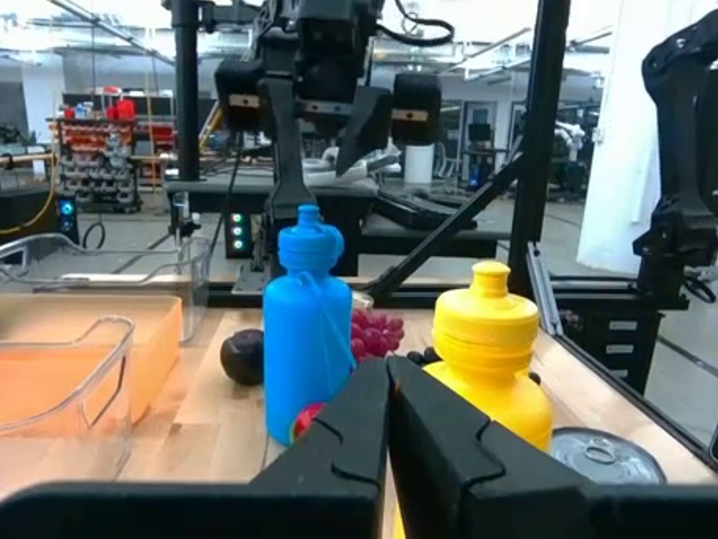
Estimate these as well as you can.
L/R of the bottle at pixel (307, 327) w.r.t. gripper = left
the bottle at pixel (307, 327) depth along approach from the gripper tips = 25.4 centimetres
